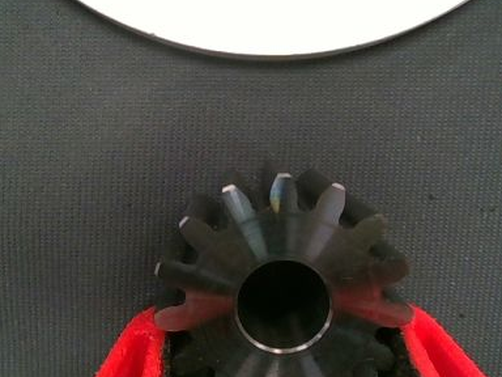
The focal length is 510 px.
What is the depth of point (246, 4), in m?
0.100
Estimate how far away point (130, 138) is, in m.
0.110
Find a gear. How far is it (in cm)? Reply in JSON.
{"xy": [269, 316], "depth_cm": 8.2}
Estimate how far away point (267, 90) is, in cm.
10.7
